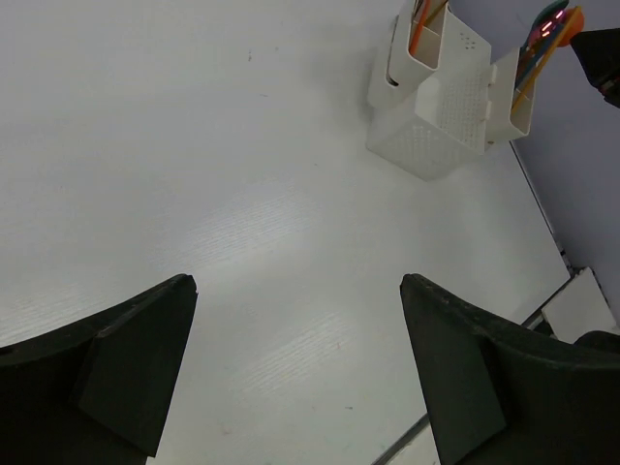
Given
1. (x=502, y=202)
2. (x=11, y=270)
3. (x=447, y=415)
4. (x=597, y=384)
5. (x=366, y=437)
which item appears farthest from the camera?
(x=502, y=202)

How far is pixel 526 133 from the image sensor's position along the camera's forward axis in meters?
0.495

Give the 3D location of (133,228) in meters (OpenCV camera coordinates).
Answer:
(-0.175, -0.010, 0.367)

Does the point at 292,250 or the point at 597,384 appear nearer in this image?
the point at 597,384

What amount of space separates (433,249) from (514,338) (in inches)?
19.19

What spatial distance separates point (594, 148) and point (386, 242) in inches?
17.65

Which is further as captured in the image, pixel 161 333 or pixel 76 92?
pixel 76 92

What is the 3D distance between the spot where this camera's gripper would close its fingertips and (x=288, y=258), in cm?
29.0

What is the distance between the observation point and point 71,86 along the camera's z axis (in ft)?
1.209

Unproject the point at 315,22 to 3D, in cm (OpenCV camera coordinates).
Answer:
(0.4, -30.9, 54.0)

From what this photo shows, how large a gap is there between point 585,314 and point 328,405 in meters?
0.551

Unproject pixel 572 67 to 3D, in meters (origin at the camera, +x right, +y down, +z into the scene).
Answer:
(0.443, -0.292, 0.641)

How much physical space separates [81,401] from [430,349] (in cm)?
9.2

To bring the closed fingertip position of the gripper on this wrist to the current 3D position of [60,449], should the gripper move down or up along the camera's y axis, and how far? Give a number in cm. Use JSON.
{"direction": "down", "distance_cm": 2.5}

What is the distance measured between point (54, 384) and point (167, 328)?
0.052 meters

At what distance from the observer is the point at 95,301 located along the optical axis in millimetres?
339

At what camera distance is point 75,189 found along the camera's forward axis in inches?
13.82

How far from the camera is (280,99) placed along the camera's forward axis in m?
0.482

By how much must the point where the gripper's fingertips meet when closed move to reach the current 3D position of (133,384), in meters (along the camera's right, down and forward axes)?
(-0.041, 0.022, -0.051)

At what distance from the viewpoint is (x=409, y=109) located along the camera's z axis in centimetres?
46.7

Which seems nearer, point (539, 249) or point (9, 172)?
point (9, 172)

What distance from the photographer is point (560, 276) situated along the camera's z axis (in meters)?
0.686

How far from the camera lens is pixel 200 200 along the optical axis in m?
0.404

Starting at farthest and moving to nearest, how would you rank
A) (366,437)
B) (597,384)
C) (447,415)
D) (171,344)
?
(366,437) → (171,344) → (447,415) → (597,384)

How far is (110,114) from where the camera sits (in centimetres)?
38.1

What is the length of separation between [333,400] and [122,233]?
286 millimetres

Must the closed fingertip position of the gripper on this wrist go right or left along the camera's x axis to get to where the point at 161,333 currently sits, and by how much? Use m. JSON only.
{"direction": "left", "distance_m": 0.041}
